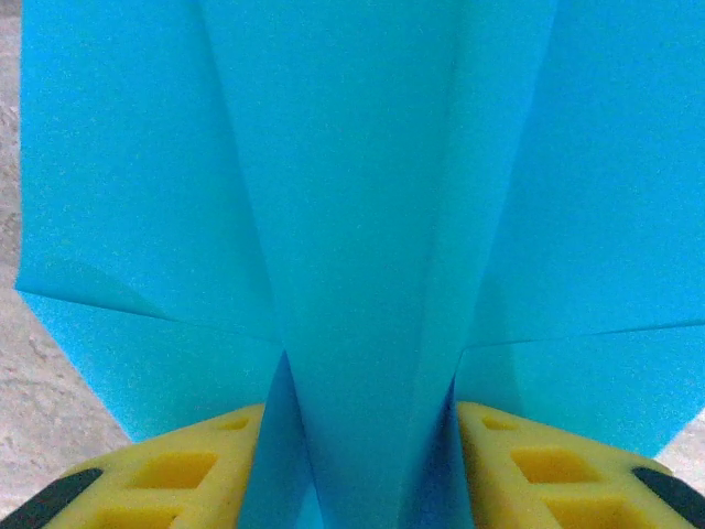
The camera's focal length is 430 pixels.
<question>Between the spot at pixel (x=465, y=496) and the spot at pixel (x=588, y=418), how far is it, in centimeters? Don't use digits.</question>
<answer>Three centimetres.</answer>
<question>I'm checking: the spot at pixel (x=588, y=418) further than 10 centimetres from the camera? Answer yes or no.</question>
<answer>No.</answer>
<question>What's the z-distance of the spot at pixel (x=285, y=146) from the camera, in centimeters? Don't use digits.</question>
<answer>Seven centimetres.</answer>
<question>what depth is the spot at pixel (x=465, y=496) at
I need it in centimeters. Don't use digits.</question>
<answer>Eight centimetres.</answer>
<question>How far is the spot at pixel (x=285, y=391) to the spot at pixel (x=285, y=146), in centimeters? Don't use digits.</question>
<answer>Five centimetres.</answer>
<question>Along the viewing direction, how far away is the spot at pixel (x=67, y=174), in centimeters? Don't use digits.</question>
<answer>Eight centimetres.</answer>
